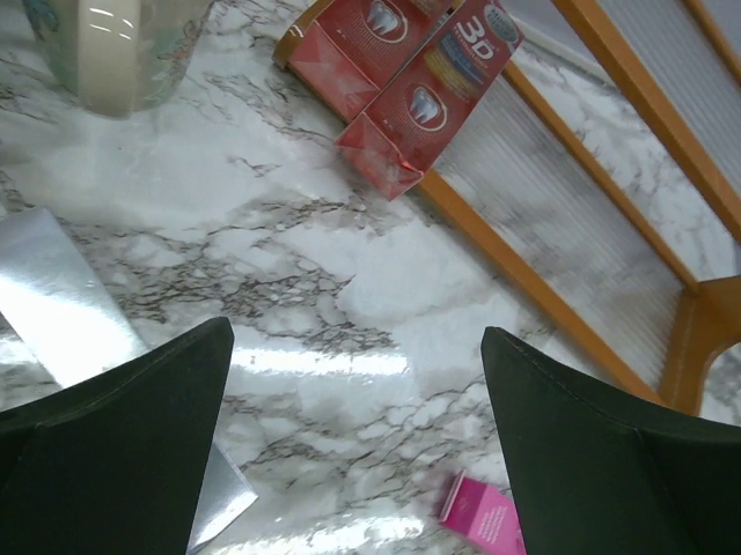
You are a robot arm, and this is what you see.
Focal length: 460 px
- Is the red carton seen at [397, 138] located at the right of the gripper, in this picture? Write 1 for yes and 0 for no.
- 1
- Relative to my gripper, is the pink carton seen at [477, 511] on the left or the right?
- right
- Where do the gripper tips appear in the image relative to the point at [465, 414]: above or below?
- above
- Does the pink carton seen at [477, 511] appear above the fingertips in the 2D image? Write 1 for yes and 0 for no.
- 0
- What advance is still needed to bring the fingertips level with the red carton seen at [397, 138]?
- about 0.163 m
